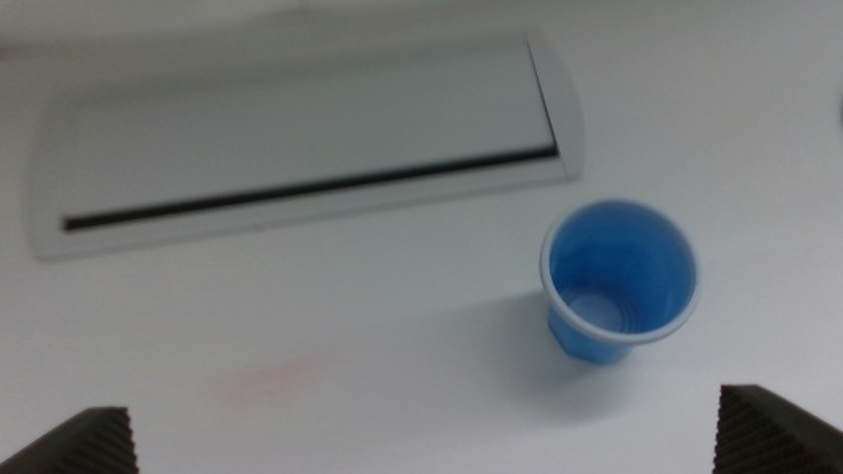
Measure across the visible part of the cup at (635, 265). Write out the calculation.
Real size ≈ 7.1 cm
Endpoints: (548, 309), (687, 240)
Apparent size = √((687 − 548)² + (309 − 240)²) = 155 px
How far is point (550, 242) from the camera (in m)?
0.328
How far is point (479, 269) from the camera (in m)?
0.414
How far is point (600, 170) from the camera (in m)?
0.443
